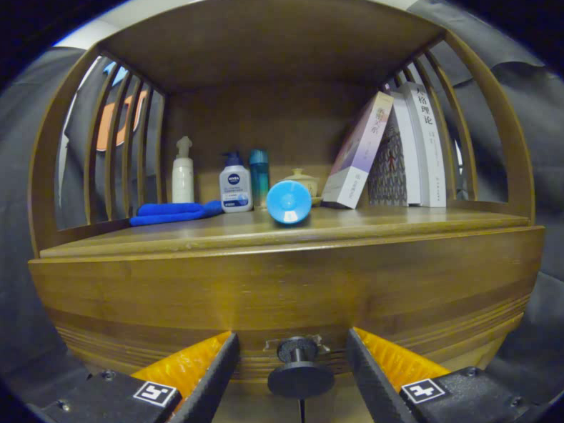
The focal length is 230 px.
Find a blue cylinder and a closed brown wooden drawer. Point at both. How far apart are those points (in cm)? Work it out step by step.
Blue cylinder: at (289, 201), depth ≈ 15.2 cm
Closed brown wooden drawer: at (285, 298), depth ≈ 13.3 cm
Difference in the image plane ≈ 6.9 cm
Depth difference = 15.2 - 13.3 = 1.9 cm
Total distance = sqrt(difference in the image plane^2 + depth difference^2) = sqrt(6.9^2 + 1.9^2) = 7.2 cm
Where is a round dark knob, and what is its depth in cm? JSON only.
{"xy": [299, 373], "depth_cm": 9.9}
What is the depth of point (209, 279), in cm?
12.8
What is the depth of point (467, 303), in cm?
14.5
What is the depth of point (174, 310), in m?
0.131
